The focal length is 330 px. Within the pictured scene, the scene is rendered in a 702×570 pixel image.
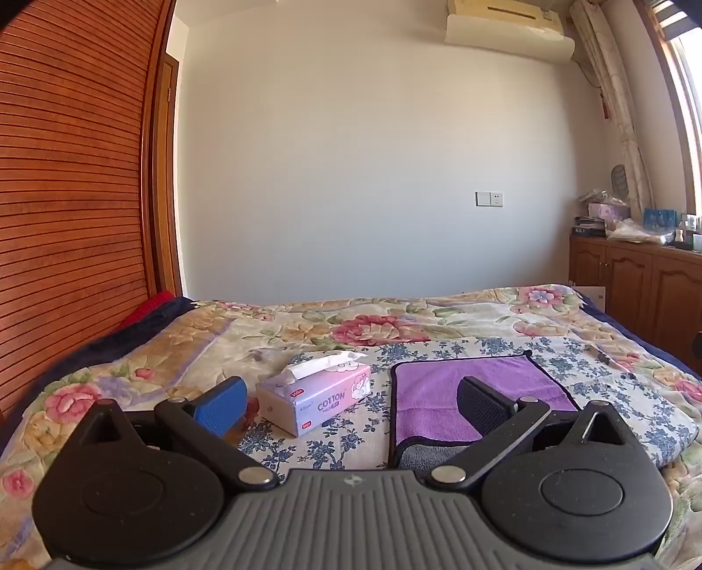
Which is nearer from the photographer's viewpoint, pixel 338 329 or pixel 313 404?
pixel 313 404

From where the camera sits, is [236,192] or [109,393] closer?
[109,393]

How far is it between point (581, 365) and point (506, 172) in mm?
1536

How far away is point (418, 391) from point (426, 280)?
142.4cm

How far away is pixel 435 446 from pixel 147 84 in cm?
124.1

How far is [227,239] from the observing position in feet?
6.103

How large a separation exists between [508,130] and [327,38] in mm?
1245

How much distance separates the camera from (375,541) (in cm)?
4.3

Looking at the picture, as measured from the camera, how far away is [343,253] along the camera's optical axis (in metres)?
1.853

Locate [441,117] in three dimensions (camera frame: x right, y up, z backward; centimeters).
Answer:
(50.5, 108.2, -163.2)

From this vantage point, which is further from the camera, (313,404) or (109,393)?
(109,393)

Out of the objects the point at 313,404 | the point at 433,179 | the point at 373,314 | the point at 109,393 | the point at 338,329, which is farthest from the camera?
the point at 433,179

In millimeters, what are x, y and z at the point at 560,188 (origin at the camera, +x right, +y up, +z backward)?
(1302, 729, -1677)

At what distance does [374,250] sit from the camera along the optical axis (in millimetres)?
1842

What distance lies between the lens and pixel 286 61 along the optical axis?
156.5cm

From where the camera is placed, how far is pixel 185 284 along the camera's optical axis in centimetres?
193.7

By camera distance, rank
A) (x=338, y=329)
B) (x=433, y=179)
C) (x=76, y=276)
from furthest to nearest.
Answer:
(x=433, y=179) > (x=338, y=329) > (x=76, y=276)

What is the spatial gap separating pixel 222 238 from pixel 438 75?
1653 mm

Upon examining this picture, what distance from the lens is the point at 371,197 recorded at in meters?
1.772

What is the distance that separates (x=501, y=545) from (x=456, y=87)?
211.3 cm

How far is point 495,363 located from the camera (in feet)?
1.921

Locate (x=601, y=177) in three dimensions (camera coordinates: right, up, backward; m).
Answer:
(1.675, 0.853, -1.621)

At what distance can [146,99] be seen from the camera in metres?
0.750
